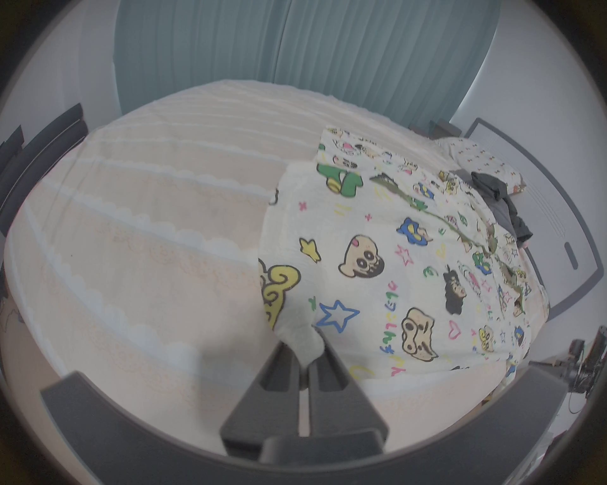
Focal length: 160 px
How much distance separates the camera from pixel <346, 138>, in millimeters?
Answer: 327 mm
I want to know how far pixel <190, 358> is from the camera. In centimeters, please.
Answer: 7.0 cm
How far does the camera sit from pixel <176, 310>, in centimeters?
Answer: 8.2 cm
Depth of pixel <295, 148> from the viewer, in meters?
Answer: 0.238 m
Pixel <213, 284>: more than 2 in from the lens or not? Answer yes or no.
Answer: yes
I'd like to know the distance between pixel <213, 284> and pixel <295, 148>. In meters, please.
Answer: 0.230 m
